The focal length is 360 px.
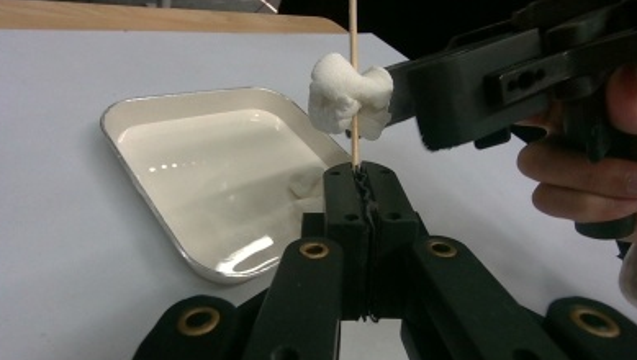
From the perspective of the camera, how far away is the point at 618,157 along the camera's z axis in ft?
0.51

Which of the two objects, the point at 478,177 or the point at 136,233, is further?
the point at 478,177

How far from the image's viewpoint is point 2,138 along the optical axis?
204mm

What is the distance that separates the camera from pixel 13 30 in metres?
0.28

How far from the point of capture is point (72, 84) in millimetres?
256

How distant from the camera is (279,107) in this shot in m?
0.31

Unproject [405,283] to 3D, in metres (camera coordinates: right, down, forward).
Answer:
(0.019, 0.023, 0.077)

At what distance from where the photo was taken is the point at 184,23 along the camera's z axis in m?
0.42

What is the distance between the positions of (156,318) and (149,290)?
0.049 ft

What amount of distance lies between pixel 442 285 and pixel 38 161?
0.23 meters

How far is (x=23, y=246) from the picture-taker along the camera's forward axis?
0.17 metres

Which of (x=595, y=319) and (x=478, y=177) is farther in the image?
(x=478, y=177)

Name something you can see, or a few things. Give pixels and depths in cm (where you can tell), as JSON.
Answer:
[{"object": "white marshmallow", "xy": [347, 95], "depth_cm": 8.8}, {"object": "shallow white tray", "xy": [140, 182]}, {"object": "thin wooden skewer", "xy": [352, 35]}]

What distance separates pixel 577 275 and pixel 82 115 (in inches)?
16.21

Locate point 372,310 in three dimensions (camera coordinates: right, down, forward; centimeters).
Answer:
(1.2, 3.0, 8.0)

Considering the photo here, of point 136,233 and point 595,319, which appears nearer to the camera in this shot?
point 595,319

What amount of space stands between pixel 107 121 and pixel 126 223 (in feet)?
0.23

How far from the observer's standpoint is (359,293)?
78 mm
